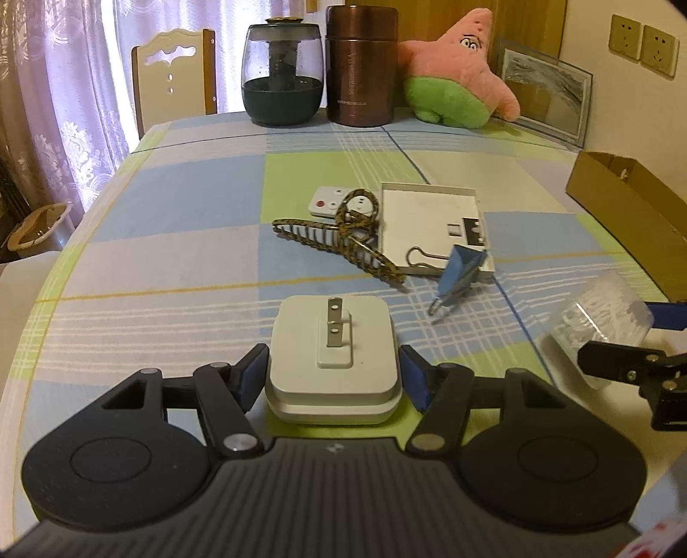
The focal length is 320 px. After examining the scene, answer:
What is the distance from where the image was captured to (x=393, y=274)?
0.692 ft

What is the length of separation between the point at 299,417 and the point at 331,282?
108mm

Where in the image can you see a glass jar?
(281, 77)

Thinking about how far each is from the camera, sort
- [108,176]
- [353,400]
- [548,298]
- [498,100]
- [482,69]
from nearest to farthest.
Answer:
[353,400] → [548,298] → [482,69] → [498,100] → [108,176]

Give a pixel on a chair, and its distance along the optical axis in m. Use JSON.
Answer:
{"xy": [176, 73], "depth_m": 0.853}

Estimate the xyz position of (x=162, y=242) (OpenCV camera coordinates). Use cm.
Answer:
(-14.5, -2.6, 24.4)

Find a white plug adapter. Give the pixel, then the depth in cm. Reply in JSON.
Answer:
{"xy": [333, 344], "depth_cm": 13.1}

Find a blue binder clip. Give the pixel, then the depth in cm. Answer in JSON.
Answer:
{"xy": [460, 271], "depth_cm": 18.8}

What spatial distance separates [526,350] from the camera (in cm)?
17.9

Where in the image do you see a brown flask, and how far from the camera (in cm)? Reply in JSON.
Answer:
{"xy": [361, 69], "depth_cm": 39.2}

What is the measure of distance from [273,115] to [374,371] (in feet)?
1.345

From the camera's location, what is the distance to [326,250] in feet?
0.781

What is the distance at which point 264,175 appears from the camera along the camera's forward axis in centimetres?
32.6

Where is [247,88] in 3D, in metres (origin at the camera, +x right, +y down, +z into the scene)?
(-0.126, -0.269, 0.403)

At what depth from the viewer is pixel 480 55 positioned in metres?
0.400

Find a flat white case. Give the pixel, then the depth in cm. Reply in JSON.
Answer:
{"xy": [430, 215], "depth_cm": 25.3}

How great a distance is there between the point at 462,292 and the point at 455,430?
15.9 cm

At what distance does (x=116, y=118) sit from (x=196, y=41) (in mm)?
592

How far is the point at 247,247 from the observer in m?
0.241

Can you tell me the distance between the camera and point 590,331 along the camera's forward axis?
0.131 m

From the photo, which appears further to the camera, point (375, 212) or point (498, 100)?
point (498, 100)

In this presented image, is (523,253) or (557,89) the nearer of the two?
(523,253)

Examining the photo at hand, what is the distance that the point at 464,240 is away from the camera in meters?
0.237
